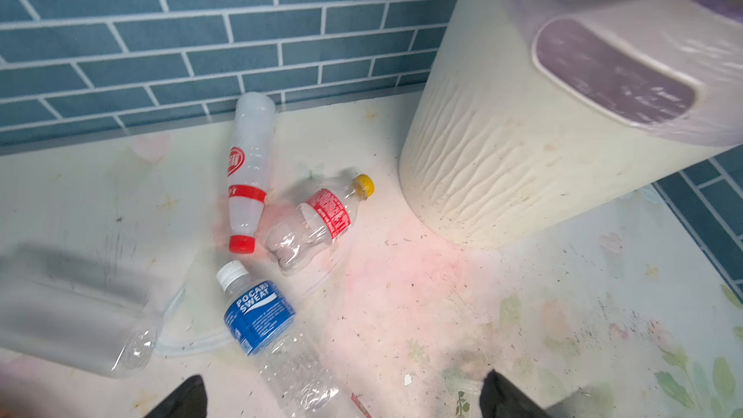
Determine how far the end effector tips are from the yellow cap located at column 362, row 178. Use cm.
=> 30.0 centimetres.
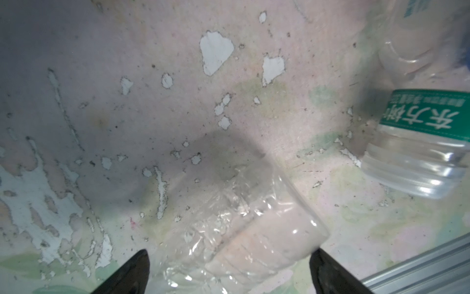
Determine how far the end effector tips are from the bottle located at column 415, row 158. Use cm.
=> 10.8 centimetres.
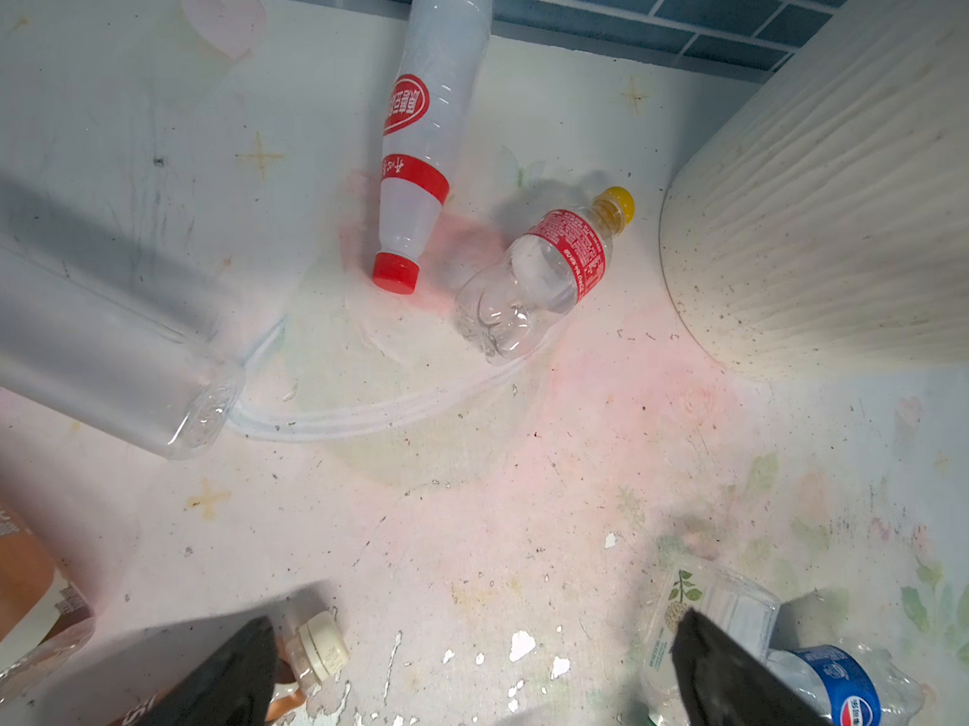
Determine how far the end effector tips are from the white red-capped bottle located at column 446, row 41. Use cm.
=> 32.2 centimetres.
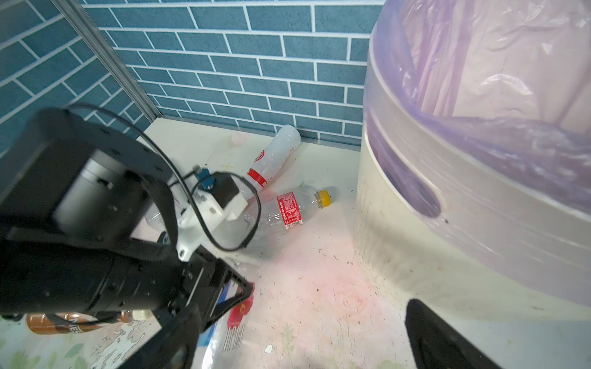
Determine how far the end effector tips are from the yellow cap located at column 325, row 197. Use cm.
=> 30.9 centimetres.
